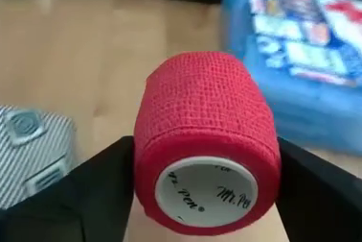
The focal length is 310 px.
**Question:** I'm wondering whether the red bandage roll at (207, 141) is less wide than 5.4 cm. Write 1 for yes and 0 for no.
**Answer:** 1

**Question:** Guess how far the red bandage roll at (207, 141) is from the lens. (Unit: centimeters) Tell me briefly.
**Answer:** Close to 7.9 cm.

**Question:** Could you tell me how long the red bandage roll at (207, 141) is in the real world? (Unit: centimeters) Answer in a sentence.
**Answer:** It measures roughly 6.1 cm.

